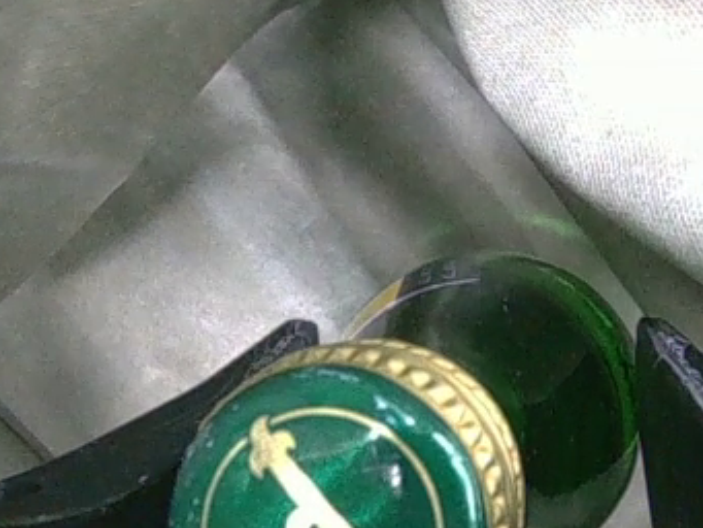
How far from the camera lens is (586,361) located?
0.122 meters

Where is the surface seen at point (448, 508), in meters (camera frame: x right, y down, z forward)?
(0.008, 0.021, 0.070)

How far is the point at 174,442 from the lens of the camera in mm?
94

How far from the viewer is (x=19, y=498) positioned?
77 mm

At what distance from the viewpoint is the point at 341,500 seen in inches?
2.76

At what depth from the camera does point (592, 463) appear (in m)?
0.119

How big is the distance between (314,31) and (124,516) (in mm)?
227

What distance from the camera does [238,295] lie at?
279 millimetres

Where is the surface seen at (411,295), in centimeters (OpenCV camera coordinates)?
(0.9, 0.5, 12.6)

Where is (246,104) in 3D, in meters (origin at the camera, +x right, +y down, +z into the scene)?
(-0.036, -0.056, 0.286)

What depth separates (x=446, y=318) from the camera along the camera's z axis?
0.118 metres

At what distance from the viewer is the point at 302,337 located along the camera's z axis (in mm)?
136

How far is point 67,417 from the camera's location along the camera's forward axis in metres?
0.269
